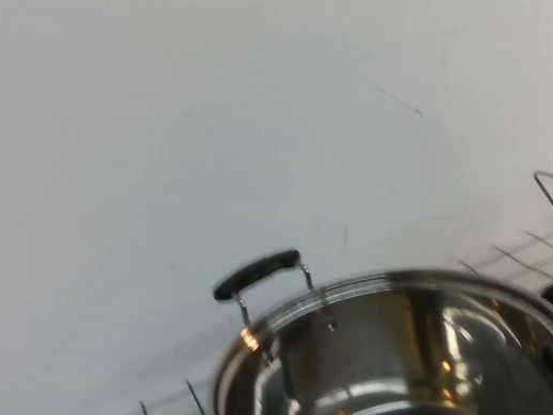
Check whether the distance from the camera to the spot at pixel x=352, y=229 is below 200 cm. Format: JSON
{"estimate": true}

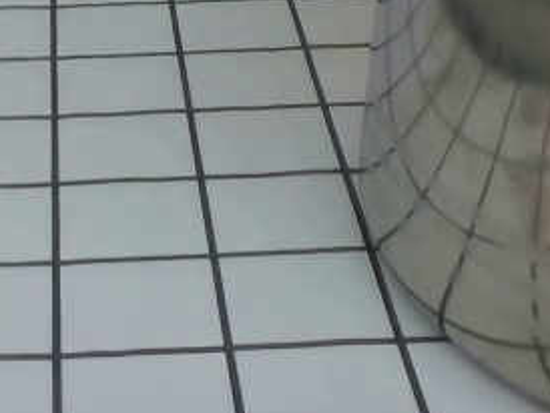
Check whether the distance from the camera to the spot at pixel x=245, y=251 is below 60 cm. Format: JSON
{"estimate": true}

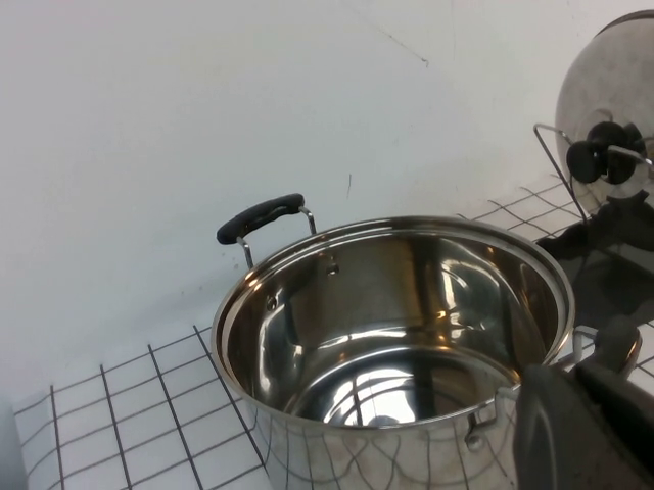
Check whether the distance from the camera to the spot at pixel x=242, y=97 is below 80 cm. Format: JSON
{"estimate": true}

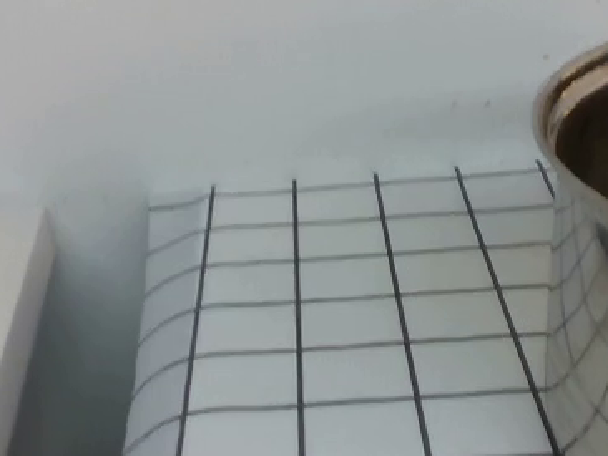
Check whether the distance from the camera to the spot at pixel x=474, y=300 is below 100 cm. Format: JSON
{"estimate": true}

